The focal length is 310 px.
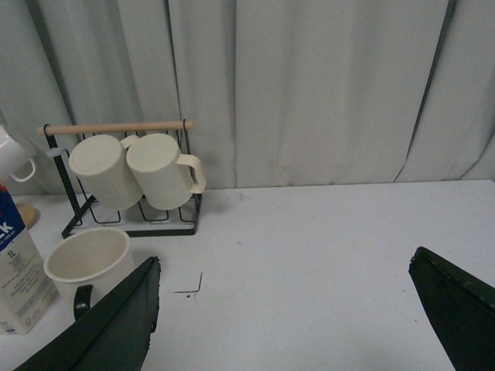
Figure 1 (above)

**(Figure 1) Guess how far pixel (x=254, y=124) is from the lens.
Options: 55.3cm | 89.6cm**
55.3cm

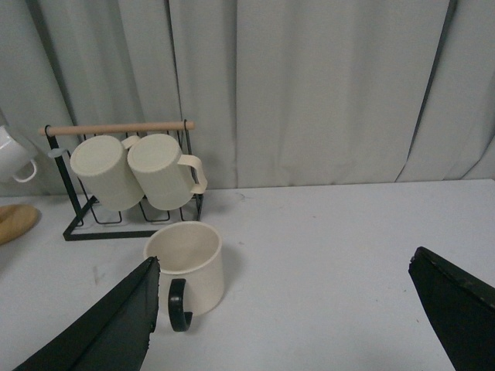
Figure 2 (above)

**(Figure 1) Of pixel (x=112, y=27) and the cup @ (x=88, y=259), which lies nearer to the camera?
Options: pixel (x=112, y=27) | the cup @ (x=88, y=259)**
the cup @ (x=88, y=259)

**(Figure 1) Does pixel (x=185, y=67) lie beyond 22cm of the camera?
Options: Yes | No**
Yes

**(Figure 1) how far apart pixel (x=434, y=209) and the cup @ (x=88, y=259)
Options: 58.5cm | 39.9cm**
58.5cm

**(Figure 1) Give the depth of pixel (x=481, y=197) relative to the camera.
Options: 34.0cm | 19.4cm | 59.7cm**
59.7cm

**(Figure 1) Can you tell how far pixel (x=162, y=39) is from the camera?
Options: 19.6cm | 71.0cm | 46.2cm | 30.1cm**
46.2cm

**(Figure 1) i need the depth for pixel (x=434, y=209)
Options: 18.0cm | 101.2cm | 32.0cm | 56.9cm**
56.9cm

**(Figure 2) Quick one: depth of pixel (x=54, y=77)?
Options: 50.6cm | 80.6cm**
50.6cm

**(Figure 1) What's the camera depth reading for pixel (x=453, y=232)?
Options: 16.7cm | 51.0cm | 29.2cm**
51.0cm

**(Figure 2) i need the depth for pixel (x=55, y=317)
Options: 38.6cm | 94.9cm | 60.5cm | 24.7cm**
38.6cm

